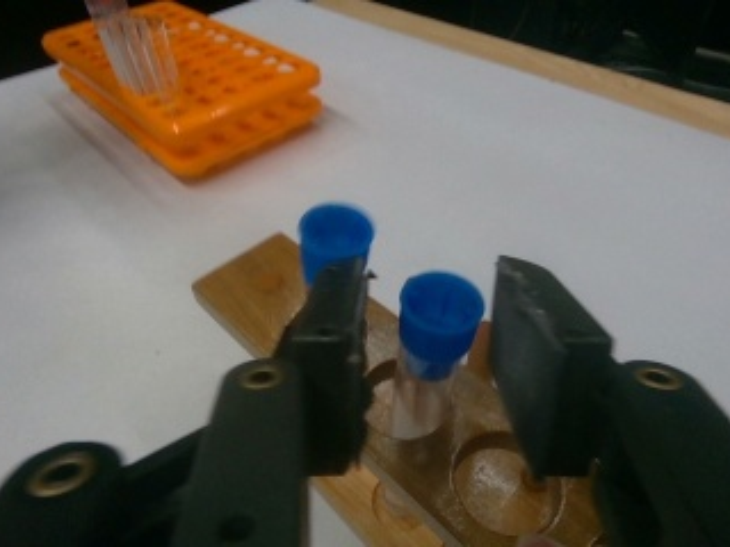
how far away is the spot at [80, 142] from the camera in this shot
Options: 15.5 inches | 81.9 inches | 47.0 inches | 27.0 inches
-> 15.5 inches
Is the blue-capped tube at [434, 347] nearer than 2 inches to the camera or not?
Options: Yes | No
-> No
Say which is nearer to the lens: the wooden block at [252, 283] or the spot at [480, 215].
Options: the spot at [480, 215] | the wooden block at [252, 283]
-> the wooden block at [252, 283]
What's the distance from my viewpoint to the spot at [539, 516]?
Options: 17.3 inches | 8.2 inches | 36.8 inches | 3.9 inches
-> 3.9 inches
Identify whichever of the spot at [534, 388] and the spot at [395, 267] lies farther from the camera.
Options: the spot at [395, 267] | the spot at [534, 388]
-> the spot at [395, 267]
